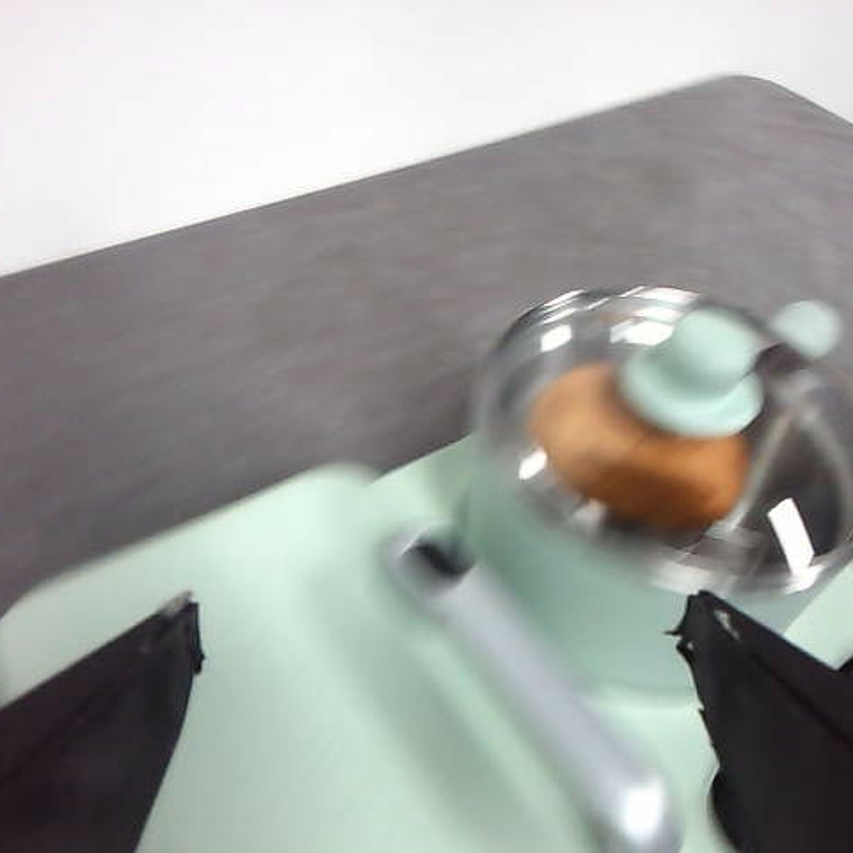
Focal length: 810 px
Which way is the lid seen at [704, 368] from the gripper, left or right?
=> Right
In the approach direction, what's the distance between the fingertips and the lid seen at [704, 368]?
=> 0.182 metres
